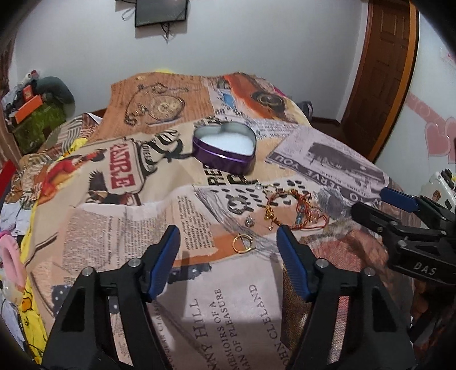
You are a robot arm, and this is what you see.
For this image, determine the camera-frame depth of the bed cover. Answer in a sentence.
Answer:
I'd estimate 0.187m.
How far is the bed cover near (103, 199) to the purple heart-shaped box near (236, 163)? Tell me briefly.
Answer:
Roughly 0.188m in a straight line.
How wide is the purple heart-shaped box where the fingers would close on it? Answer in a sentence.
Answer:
My estimate is 0.093m.
